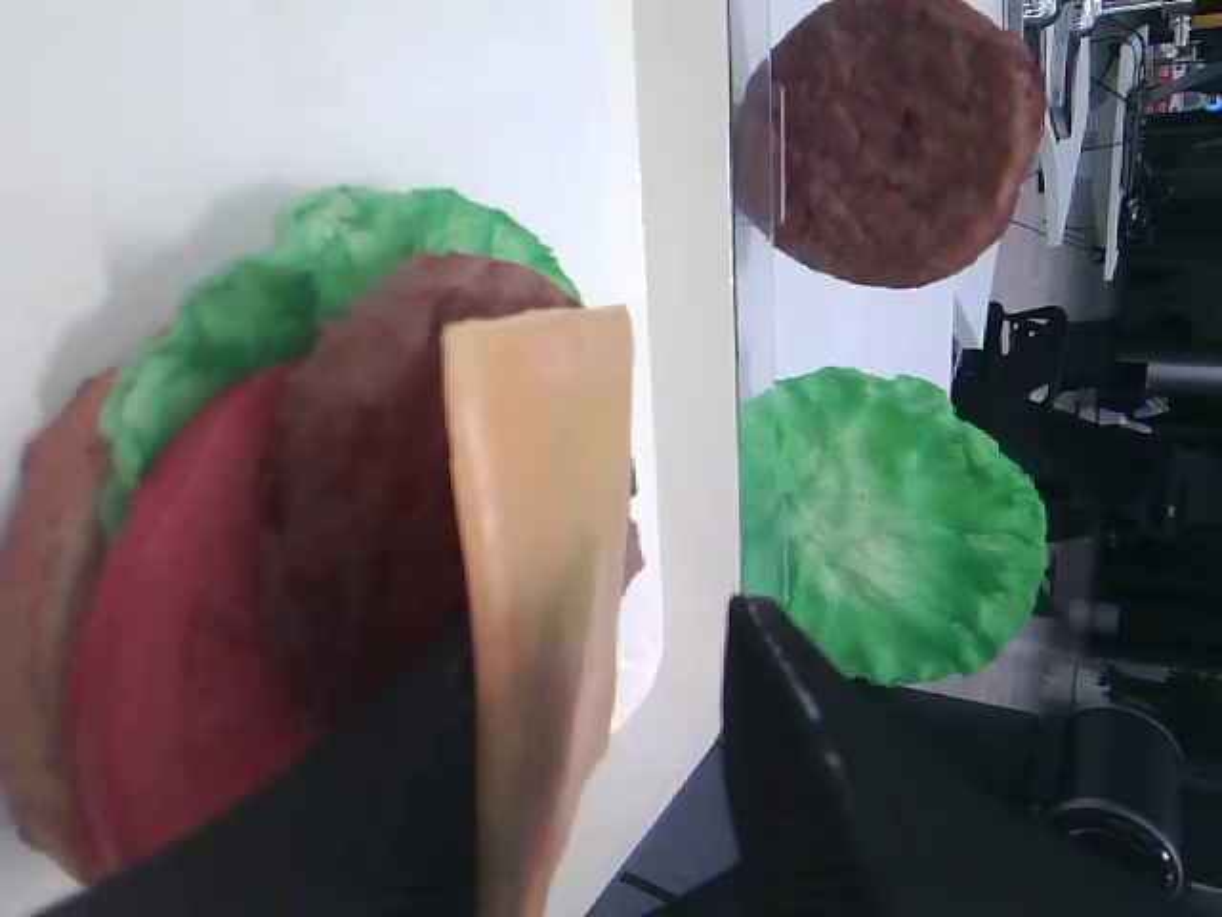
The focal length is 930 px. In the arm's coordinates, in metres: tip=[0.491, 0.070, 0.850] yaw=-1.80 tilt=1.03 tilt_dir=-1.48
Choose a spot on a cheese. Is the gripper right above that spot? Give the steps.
Cheese: pixel (543, 554)
Where the gripper would land: (573, 622)
Error right in the picture ≈ -0.008 m
Error up in the picture ≈ 0.012 m
Picture right, in the arm's axes = (cos(yaw), sin(yaw)) = (cos(-1.80), sin(-1.80)) = (-0.227, -0.974)
Picture up, in the arm's axes = (-sin(yaw), cos(yaw)) = (0.974, -0.227)
Move = error right × picture right + error up × picture up = -0.008 × (-0.227, -0.974) + 0.012 × (0.974, -0.227) = (0.014, 0.005) m
Goal = tip + move = (0.491, 0.070) + (0.014, 0.005) = (0.505, 0.075) m
Length of the move = √(0.014² + 0.005²) = 0.015 m
Lined up (within 0.02 m)? 0.015 < 0.02, so yes
